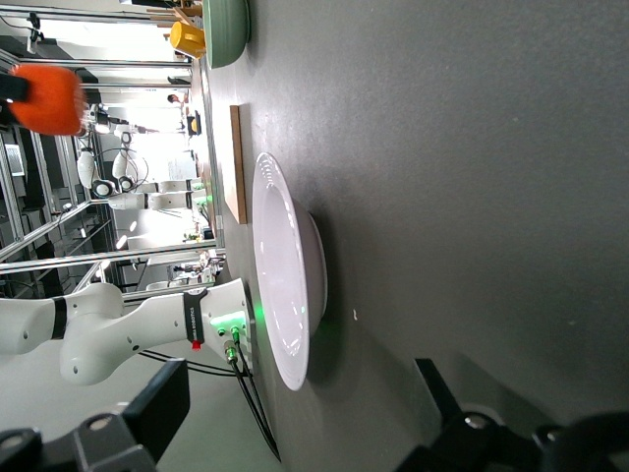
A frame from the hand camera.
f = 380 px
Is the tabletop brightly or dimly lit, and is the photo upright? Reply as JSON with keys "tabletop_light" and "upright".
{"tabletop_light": "dim", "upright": false}
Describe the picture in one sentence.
A sideways view of a grey tabletop with a white dish on it, black gripper parts at the edge, and a white robot arm and metal framework in the background.
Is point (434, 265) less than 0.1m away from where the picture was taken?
Nope.
